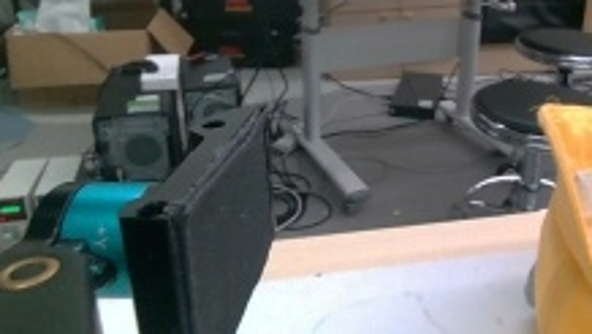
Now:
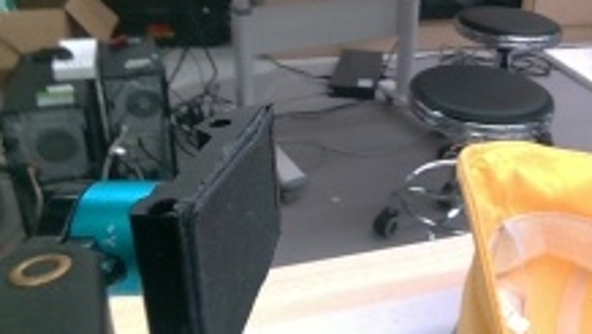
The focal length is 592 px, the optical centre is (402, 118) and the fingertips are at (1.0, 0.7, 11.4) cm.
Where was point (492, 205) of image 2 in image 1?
[568, 156]
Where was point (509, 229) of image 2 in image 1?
[583, 180]
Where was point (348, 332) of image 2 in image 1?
[433, 278]
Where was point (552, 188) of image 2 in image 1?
out of view
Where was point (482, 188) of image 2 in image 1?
[559, 140]
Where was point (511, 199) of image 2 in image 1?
[584, 154]
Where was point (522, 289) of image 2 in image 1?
out of view
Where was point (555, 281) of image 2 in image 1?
out of view
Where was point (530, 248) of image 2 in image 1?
out of view
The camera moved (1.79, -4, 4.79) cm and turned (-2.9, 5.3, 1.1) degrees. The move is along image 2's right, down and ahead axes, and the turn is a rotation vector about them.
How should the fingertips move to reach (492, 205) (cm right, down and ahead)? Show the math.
Same point in image 1: (568, 156)
Lens distortion: small
Without the rotation = (568, 156) rotated by (2.9, -5.3, -1.1) degrees = (510, 123)
Shift in y = 123 - 205 = -82 px
Pixels from centre = 123 - 118 = 5 px
Depth = (focal length × move down - pixels from centre × move ahead) / shift = (592 × (-4) - 5 × 4.79) / (-82) = (-2368 - 23.95) / (-82) = -2391.95 / (-82) = 29.2 cm
Right of the camera = (x - centre x) × depth / focal length = (492 - 402) × 29.2 / 592 = 4.4 cm
Down from the camera = (y - centre y) × depth / focal length = (205 - 118) × 29.2 / 592 = 4.3 cm
From the fingertips = (right, down, depth) - fingertips = (4.4, 4.3, 29.2) - (1.0, 0.7, 11.4) = (3.4, 3.6, 17.8) cm
Between the fingers? no
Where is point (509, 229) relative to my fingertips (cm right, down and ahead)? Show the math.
Same point in image 1: (583, 180)
Lens distortion: small
Without the rotation = (583, 180) rotated by (2.9, -5.3, -1.1) degrees = (525, 146)
Shift in y = 146 - 229 = -83 px
Pixels from centre = 146 - 118 = 28 px
Depth = (focal length × move down - pixels from centre × move ahead) / shift = (592 × (-4) - 28 × 4.79) / (-83) = (-2368 - 134.12) / (-83) = -2502.12 / (-83) = 30.1 cm
Right of the camera = (x - centre x) × depth / focal length = (509 - 402) × 30.1 / 592 = 5.4 cm
Down from the camera = (y - centre y) × depth / focal length = (229 - 118) × 30.1 / 592 = 5.6 cm
From the fingertips = (right, down, depth) - fingertips = (5.4, 5.6, 30.1) - (1.0, 0.7, 11.4) = (4.4, 4.9, 18.7) cm
Between the fingers? no
